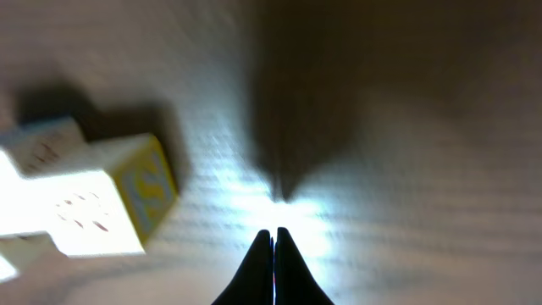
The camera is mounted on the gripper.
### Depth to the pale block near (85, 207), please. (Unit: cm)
8.4 cm

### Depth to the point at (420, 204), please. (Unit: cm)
10.2 cm

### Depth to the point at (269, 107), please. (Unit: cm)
9.5 cm

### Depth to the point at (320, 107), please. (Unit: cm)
9.3 cm

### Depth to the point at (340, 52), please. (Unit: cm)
8.6 cm

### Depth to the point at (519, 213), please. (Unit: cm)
9.9 cm

